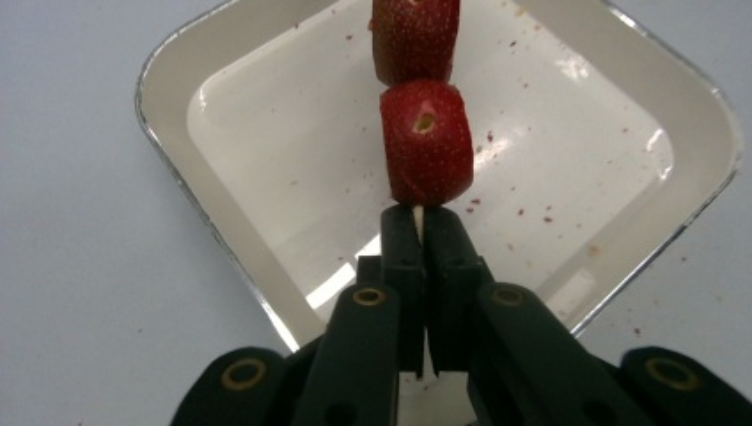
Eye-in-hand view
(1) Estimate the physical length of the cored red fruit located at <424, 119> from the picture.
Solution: Around 2.9 cm.
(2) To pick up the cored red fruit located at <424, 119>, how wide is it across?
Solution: Around 2.0 cm.
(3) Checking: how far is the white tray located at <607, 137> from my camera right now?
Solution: Around 13.4 cm.
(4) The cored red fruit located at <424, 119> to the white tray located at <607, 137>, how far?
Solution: Around 8.6 cm.
